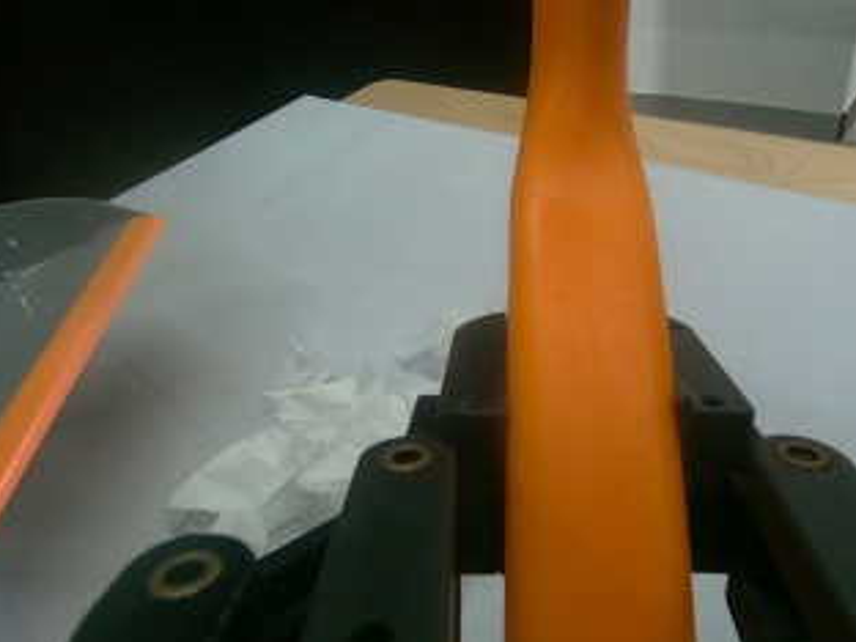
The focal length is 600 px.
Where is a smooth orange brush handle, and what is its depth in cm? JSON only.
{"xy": [599, 544], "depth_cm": 7.0}
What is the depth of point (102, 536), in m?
0.249
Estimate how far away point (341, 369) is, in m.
0.301
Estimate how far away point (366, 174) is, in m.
0.451
